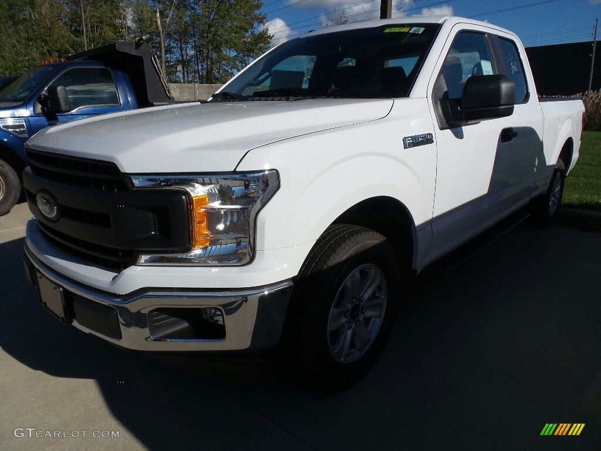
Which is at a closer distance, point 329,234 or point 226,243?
point 226,243

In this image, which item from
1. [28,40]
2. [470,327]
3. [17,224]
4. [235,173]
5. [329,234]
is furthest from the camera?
[28,40]

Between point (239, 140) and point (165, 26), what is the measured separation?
29706 millimetres

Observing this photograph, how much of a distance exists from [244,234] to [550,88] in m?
30.1

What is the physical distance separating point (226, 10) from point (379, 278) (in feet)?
107

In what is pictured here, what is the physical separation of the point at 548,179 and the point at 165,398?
3.98 meters

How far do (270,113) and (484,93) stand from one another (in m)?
1.23

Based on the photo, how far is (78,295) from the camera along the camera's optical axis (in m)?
1.84

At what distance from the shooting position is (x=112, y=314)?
1.70 meters

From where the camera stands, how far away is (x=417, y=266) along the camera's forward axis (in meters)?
2.55

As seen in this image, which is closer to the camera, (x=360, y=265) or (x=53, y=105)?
(x=360, y=265)

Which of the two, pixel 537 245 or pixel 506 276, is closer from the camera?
pixel 506 276

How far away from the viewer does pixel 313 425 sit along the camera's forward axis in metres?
2.07

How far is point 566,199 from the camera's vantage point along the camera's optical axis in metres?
5.84

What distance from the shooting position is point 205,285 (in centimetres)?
163

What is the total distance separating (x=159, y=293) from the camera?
165 cm

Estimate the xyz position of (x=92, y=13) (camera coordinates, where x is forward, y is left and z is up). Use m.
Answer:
(26.06, 12.11, 12.35)

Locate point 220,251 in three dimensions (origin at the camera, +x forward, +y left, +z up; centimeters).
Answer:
(167, 30, -10)

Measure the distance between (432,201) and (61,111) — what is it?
4.87 m

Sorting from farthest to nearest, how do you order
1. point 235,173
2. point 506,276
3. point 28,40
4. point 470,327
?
point 28,40, point 506,276, point 470,327, point 235,173

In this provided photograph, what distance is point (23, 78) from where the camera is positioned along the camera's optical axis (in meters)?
6.05

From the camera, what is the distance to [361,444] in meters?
1.95

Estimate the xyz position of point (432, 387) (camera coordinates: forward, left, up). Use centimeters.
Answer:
(231, -68, -84)
